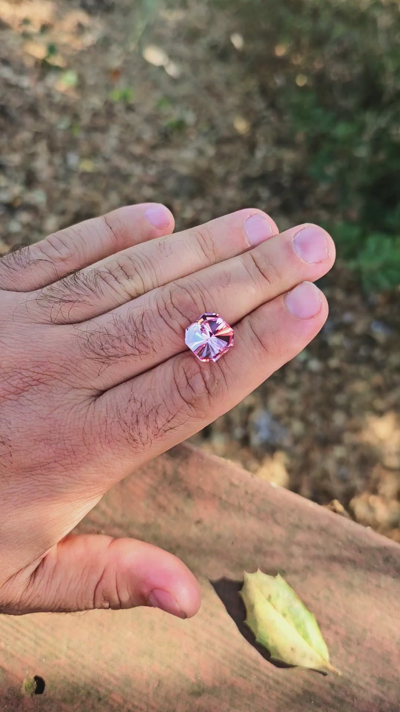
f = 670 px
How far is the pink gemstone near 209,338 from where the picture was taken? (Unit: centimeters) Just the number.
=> 22.4
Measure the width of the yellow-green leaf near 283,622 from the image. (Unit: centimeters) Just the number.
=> 1.8
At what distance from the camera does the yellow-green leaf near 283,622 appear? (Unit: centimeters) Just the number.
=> 20.6
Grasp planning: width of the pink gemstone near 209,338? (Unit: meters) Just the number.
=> 0.015
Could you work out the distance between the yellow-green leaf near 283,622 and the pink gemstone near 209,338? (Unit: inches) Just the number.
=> 3.7
